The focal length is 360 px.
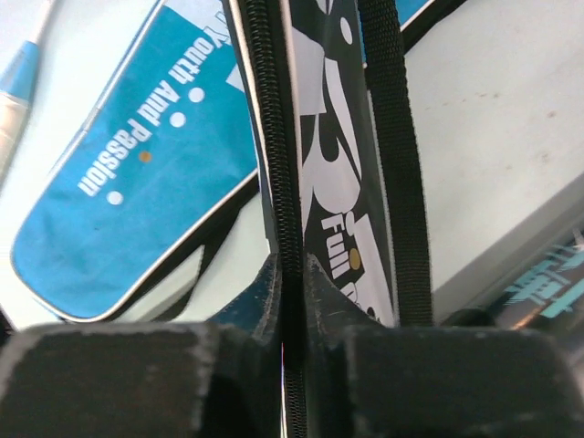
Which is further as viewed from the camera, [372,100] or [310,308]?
[372,100]

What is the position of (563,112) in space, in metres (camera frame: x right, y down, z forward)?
(0.216, -0.088, 0.285)

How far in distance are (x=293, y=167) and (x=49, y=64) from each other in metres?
0.287

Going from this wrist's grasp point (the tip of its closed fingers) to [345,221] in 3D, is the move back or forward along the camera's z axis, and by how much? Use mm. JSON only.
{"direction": "forward", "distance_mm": 29}

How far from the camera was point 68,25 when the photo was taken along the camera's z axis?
291mm

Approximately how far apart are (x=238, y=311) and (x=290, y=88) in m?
0.071

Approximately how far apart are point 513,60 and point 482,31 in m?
0.035

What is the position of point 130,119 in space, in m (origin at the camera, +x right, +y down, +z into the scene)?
(-0.129, -0.079, 0.276)

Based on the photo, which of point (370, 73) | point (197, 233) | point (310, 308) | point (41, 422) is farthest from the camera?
point (197, 233)

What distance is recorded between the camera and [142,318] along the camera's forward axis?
28.1 centimetres

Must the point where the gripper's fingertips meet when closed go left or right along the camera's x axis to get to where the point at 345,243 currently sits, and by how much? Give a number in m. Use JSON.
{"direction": "right", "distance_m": 0.026}

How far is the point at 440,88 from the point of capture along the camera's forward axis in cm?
28.7

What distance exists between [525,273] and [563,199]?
91 millimetres

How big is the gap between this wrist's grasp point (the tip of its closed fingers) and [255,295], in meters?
0.053

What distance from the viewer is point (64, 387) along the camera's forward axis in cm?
3.1

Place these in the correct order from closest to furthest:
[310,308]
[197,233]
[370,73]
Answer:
[310,308] < [370,73] < [197,233]

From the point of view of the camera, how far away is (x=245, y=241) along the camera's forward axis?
28.4cm

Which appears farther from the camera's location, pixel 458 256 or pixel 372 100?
pixel 458 256

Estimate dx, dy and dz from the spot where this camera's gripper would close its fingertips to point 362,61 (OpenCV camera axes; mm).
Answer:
(38, -106, 48)

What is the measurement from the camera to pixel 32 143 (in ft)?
0.943

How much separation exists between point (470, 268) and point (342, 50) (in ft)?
0.646

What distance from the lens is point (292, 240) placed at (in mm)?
119

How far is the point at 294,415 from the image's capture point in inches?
4.83

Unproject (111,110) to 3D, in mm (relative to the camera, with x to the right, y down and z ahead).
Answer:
(-143, -86, 275)

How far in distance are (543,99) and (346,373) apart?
0.339 m

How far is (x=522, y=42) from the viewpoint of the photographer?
0.288 m
